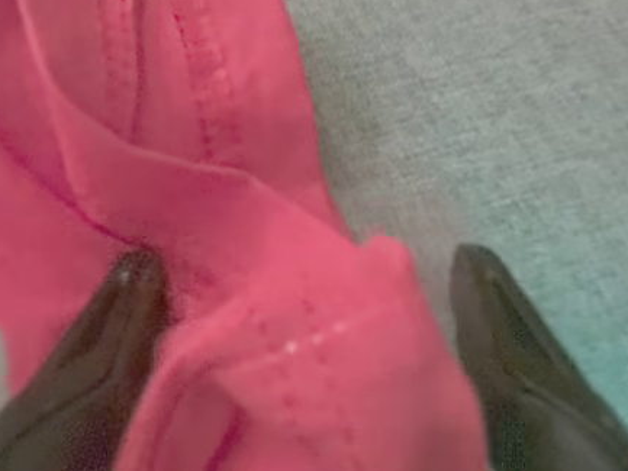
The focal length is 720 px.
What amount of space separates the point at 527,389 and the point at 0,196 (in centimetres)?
7.4

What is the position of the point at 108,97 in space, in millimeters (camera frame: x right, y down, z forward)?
(-29, -19, 99)

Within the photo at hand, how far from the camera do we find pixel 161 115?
10.2cm

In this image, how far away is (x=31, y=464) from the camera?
0.072m

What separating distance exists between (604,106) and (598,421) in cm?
6.1

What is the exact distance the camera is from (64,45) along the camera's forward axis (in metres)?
0.097

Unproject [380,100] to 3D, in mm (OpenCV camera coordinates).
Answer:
(11, -22, 119)

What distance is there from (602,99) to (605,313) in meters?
0.039

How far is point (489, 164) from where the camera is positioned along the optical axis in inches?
4.45

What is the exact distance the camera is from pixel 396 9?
0.129m

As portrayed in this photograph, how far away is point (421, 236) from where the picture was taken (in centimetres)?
10.7

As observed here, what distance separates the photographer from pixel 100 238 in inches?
3.99

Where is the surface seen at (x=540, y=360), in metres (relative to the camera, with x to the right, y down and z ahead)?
(0.026, 0.015, 0.085)

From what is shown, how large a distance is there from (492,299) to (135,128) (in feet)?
0.179

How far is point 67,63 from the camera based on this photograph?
0.097 meters

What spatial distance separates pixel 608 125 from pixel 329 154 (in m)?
0.045

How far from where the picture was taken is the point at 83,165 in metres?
0.096

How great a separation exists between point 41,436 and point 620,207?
8.6 centimetres
